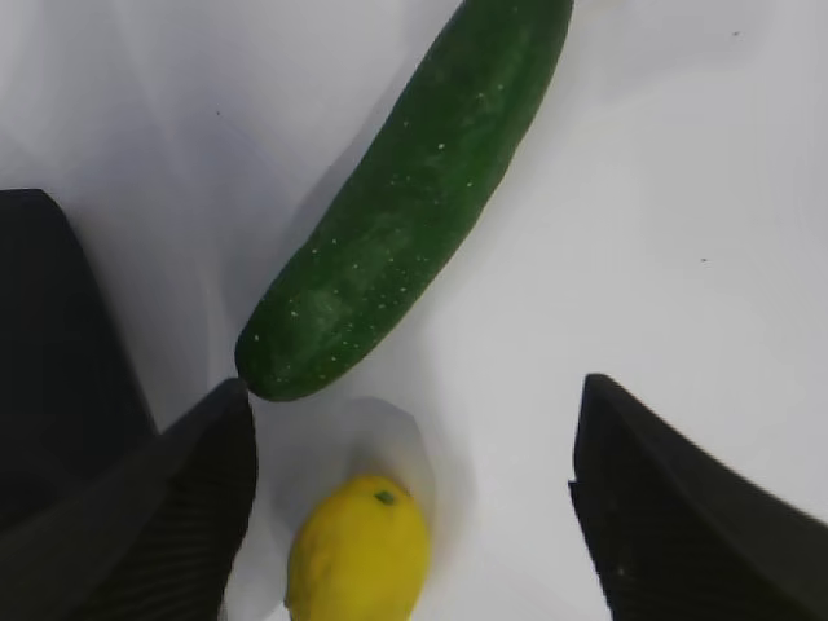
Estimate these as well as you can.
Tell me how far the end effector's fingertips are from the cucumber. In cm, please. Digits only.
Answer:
8.6
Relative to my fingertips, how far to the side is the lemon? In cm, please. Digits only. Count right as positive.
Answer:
-1.7
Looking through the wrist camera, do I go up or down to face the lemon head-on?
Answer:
down
